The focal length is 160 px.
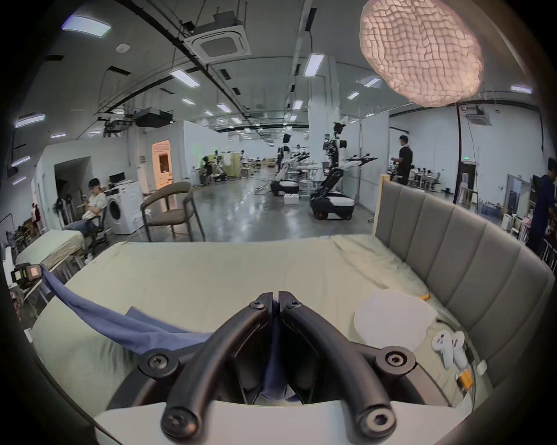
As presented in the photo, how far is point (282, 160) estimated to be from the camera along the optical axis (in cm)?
373.0

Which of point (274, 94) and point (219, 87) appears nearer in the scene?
point (219, 87)

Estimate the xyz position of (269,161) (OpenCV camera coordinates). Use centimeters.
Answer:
(-39.9, -273.0, 702.6)

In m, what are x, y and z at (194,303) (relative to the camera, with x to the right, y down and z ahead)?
(-0.304, 0.290, 0.502)

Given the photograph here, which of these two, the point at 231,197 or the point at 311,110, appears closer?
the point at 231,197

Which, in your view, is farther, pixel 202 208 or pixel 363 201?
pixel 202 208

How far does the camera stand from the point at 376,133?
2.158 metres

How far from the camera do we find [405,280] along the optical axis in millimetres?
533

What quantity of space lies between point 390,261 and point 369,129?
2721 mm

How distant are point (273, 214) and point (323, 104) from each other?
4.769 m

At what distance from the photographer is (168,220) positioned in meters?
1.430

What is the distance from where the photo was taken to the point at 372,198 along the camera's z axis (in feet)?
8.556

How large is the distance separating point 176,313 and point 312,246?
707mm

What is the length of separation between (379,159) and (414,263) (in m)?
2.255

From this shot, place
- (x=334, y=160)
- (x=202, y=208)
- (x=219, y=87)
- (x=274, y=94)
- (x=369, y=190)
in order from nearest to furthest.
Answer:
(x=334, y=160)
(x=369, y=190)
(x=202, y=208)
(x=219, y=87)
(x=274, y=94)

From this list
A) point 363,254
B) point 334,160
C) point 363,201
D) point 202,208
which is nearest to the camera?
point 363,254

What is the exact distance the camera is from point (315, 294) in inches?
21.68

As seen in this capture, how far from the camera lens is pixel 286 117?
6.731 meters

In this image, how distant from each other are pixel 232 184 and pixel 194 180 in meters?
1.835

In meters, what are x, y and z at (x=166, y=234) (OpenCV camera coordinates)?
(-1.828, 0.184, 2.295)

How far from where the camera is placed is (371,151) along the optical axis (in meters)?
2.408

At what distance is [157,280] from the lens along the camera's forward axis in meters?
0.592

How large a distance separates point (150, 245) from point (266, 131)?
7.450 m
